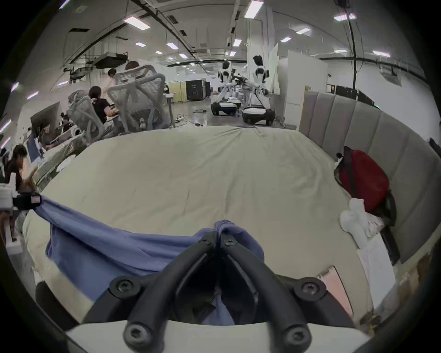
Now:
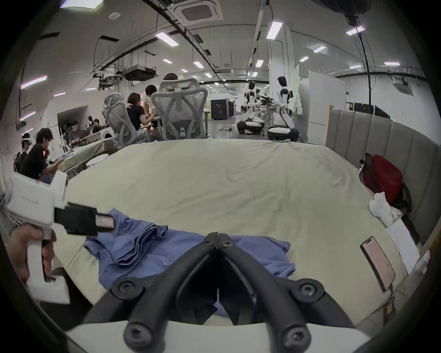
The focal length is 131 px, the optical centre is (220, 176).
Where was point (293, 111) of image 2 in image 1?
[270, 91]
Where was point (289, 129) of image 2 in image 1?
[264, 109]
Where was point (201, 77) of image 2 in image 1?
[176, 58]
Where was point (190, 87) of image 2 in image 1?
[145, 74]
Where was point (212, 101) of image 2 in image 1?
[187, 82]
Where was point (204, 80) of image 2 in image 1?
[180, 61]
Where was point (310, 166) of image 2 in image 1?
[272, 161]
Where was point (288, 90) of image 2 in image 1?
[264, 69]
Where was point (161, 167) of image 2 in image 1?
[110, 173]
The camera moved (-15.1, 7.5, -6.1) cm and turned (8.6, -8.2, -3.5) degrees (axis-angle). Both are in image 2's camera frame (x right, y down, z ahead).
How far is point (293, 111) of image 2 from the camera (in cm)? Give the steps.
In image 1: (270, 91)
Lens distortion: too large to triangulate
Depth by eye ~ 264.7 cm
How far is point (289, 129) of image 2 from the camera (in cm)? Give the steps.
In image 1: (264, 109)
Lens distortion: too large to triangulate
Depth by eye ~ 250.8 cm
